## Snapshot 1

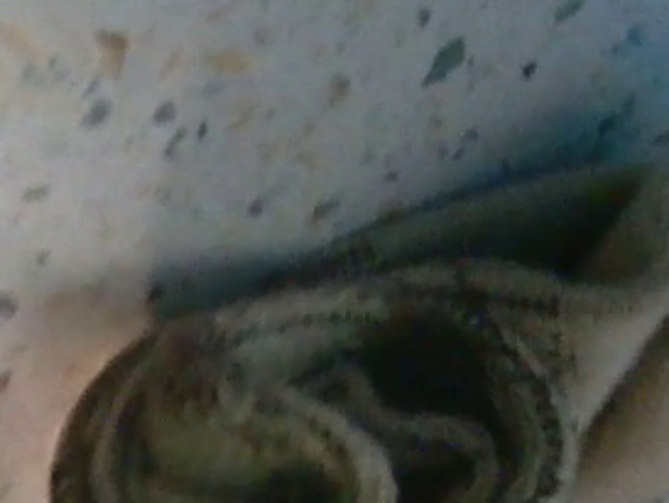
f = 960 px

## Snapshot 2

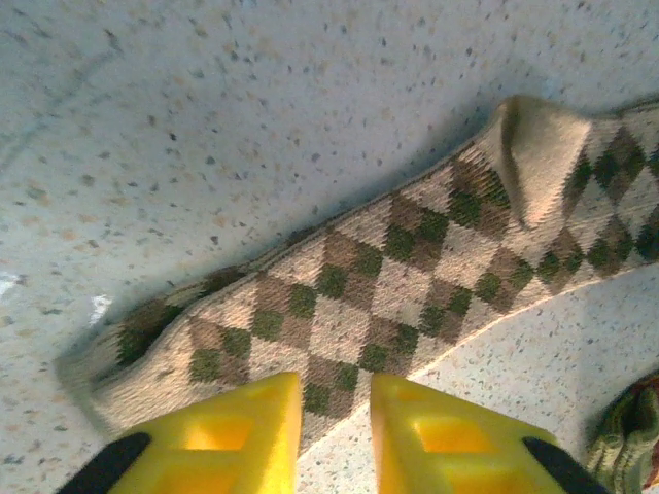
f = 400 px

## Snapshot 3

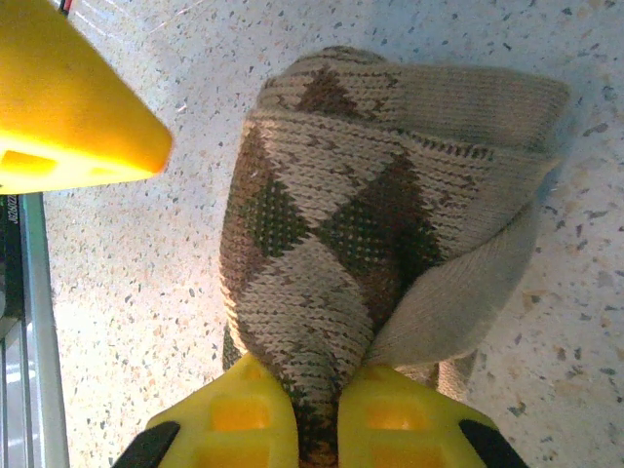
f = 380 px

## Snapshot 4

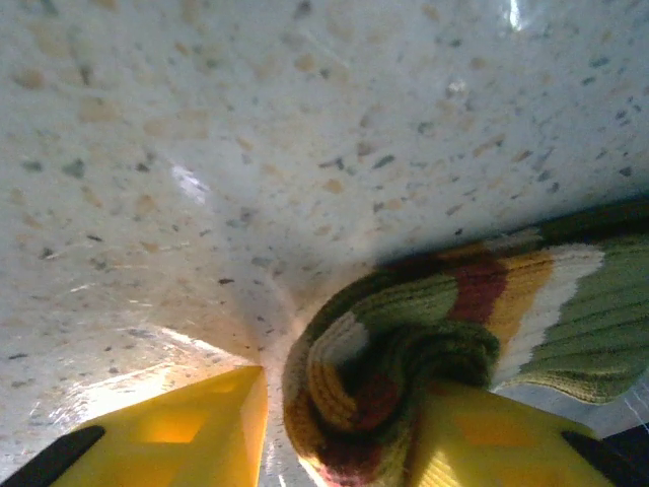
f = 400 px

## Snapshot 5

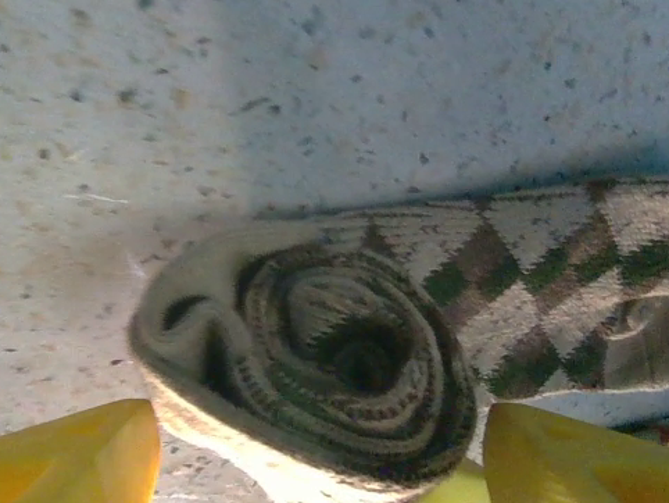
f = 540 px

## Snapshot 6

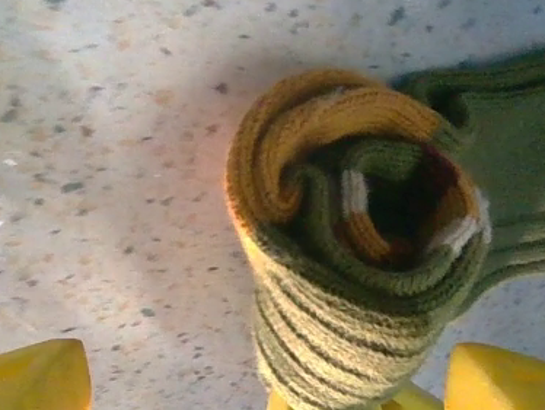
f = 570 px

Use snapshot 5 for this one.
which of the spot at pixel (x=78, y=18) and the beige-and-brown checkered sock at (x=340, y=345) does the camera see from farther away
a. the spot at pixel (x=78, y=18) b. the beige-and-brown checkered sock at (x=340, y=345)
b
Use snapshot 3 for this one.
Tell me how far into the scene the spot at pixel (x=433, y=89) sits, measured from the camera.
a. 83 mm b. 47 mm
a
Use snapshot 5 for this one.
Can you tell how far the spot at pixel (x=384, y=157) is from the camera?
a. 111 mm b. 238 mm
a
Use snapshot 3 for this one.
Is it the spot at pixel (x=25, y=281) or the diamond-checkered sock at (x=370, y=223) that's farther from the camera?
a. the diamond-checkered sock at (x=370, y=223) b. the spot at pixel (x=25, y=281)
b
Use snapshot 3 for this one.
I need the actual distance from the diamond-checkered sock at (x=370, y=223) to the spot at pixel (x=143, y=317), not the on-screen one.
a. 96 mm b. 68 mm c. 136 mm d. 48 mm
c
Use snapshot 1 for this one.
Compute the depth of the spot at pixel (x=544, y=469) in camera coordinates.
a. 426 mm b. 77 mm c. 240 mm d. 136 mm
b
